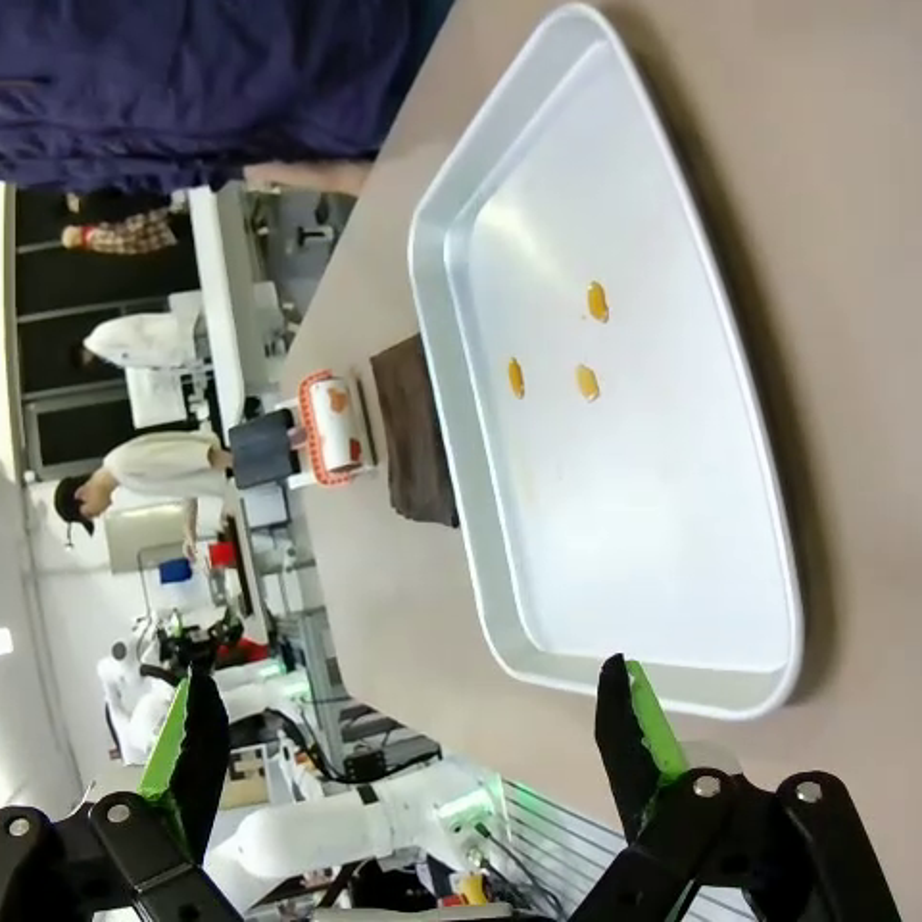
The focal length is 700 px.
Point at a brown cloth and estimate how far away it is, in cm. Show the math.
Position in the image: (423, 494)
Opposite edges: (393, 349), (427, 522)
Span in pixels = √((427 − 393)² + (522 − 349)²) = 176 px
Actual span ≈ 17.1 cm
Distance from the camera = focal length × actual span / span in pixels = 700 × 17.1 / 176 = 68.0 cm
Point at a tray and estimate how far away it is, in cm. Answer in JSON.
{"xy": [623, 509], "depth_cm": 37.7}
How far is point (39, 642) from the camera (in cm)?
521.2
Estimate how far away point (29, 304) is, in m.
5.432
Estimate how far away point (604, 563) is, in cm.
40.2
